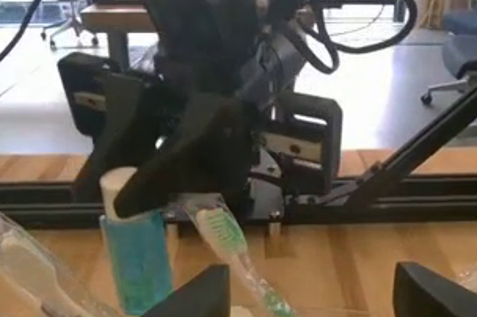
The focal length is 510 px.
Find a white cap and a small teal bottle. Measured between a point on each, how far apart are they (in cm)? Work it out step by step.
White cap: pixel (116, 176), depth: about 25.7 cm
Small teal bottle: pixel (134, 236), depth: about 25.5 cm
Gap across the image: about 3.1 cm
Depth gap = 25.7 - 25.5 = 0.2 cm
Straight-line distance = sqrt(gap across the image^2 + depth gap^2) = sqrt(3.1^2 + 0.2^2) = 3.1 cm
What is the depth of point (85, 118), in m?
0.338
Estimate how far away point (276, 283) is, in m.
0.464
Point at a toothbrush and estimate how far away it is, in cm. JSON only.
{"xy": [214, 220], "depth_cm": 24.6}
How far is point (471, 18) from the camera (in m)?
2.526
